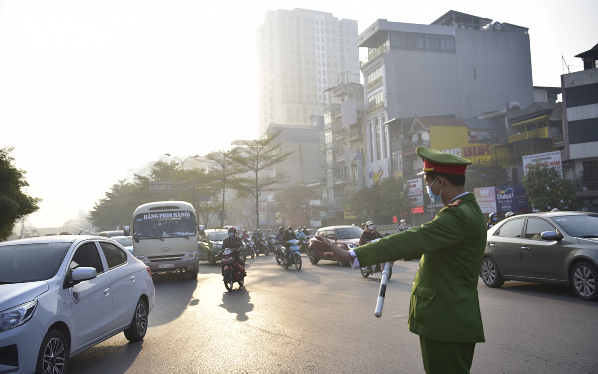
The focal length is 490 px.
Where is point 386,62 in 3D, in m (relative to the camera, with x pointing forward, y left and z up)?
(60.06, -10.76, 15.27)

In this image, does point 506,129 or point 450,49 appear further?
point 450,49

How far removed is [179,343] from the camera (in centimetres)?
688

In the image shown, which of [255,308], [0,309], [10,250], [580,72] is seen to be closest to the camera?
[0,309]

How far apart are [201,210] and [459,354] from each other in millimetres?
61103

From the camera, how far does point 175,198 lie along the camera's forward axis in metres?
66.1

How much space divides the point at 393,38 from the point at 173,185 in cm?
3279

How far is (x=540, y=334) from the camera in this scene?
643cm

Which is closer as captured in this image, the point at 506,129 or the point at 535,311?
the point at 535,311

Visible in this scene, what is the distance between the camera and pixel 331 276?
15961mm

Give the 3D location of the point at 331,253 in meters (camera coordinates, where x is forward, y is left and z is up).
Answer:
(2.59, -0.17, -0.35)

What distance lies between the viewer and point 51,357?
480cm

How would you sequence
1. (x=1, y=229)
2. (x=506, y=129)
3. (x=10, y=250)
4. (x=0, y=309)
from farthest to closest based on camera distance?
(x=506, y=129) > (x=1, y=229) > (x=10, y=250) > (x=0, y=309)

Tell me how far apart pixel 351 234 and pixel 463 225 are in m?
18.1

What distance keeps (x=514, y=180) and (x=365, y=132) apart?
2351 cm

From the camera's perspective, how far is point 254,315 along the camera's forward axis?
9.00 m

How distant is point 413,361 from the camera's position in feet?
18.0

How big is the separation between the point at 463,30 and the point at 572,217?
201 feet

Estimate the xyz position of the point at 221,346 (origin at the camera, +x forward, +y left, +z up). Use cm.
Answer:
(659, 104, -214)

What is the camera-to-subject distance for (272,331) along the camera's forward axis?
741 cm

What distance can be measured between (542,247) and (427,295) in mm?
7746

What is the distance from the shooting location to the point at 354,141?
2736 inches

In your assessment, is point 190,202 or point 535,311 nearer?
point 535,311
